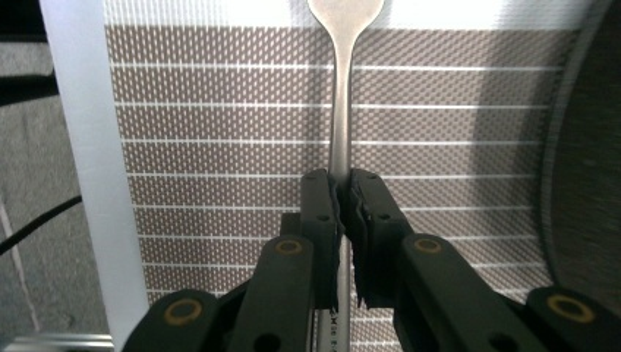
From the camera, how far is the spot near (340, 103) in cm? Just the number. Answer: 10.8
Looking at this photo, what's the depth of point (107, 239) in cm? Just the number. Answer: 12.9
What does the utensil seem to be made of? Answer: Shiny metal
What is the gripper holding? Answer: The gripper is holding a piece of cutlery by its handle.
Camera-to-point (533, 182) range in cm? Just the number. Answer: 12.2
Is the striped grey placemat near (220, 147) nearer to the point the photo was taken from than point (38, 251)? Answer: yes
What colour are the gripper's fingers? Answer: The gripper's fingers are black.
